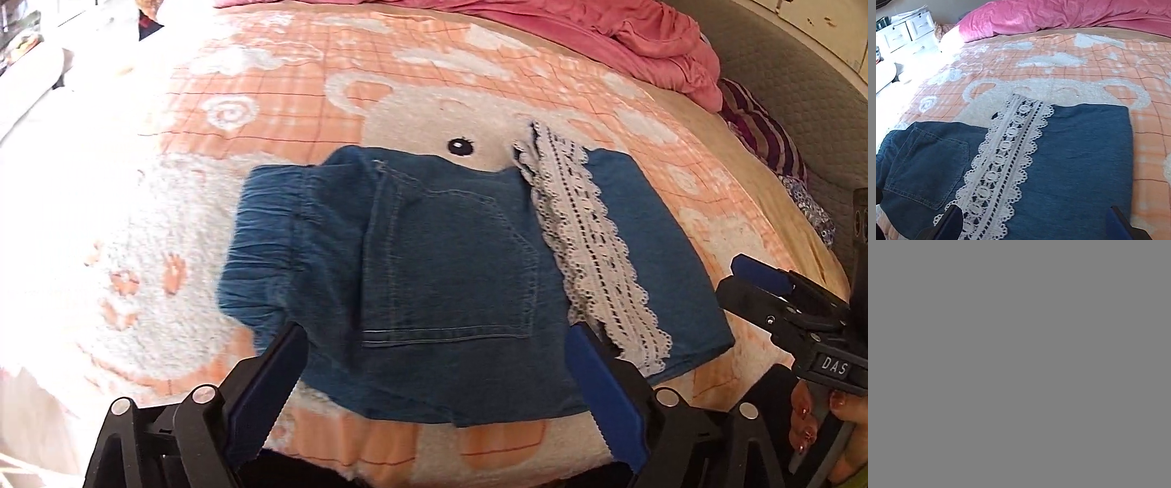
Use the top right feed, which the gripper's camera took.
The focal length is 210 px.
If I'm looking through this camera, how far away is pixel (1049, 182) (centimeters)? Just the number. 18.7
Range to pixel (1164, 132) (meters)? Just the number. 0.223
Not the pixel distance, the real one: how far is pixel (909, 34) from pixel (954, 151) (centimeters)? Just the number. 163.6
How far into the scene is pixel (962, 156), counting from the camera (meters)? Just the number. 0.254
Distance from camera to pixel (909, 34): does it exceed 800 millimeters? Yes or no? yes
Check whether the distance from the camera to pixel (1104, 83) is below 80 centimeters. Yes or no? yes
